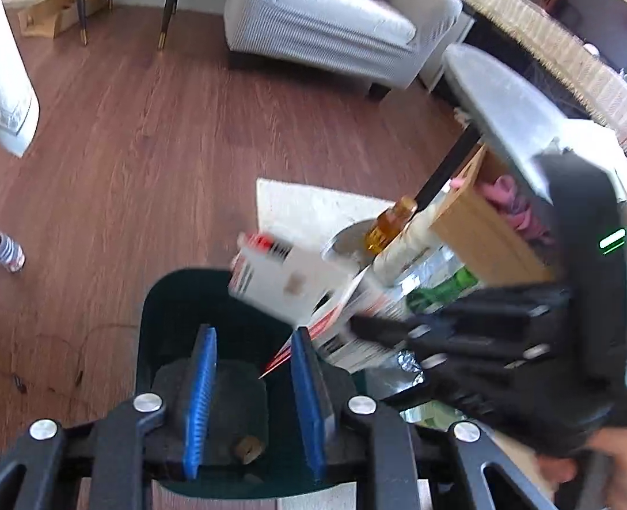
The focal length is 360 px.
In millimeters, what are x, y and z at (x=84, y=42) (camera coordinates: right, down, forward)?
(-783, -771, 896)

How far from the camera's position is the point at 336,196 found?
895mm

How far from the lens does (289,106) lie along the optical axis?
1048 millimetres

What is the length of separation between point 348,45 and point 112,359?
3.533ft

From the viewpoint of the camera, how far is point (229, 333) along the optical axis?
1.577ft

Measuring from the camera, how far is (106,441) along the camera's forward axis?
59 millimetres

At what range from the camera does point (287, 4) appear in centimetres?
83.5

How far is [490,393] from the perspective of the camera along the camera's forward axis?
11.6 cm

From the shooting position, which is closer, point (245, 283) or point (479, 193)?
point (245, 283)

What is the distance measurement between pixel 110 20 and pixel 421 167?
135.2 centimetres

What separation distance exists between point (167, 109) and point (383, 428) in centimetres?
98.4

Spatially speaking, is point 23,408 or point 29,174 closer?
point 23,408

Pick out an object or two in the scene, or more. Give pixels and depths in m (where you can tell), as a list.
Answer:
- package [285,282]: 0.207 m
- dark green bin [163,326]
- wooden box [479,223]: 0.359 m
- rug [302,206]: 0.831 m
- grey armchair [342,15]: 0.891 m

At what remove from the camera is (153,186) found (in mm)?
704

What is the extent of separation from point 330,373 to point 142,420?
0.172 feet

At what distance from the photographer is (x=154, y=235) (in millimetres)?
646

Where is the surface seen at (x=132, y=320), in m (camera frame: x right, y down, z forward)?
(-0.307, 0.116, 0.545)

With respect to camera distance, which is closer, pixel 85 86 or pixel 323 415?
pixel 323 415
